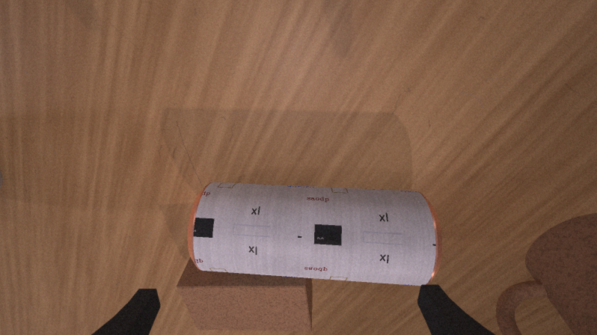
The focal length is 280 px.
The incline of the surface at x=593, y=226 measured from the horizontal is 88 degrees.
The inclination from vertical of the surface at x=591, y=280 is 2 degrees.
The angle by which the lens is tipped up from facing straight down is 32 degrees.
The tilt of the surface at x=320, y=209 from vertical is 21 degrees.
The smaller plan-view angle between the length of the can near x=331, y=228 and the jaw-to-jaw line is 0 degrees.
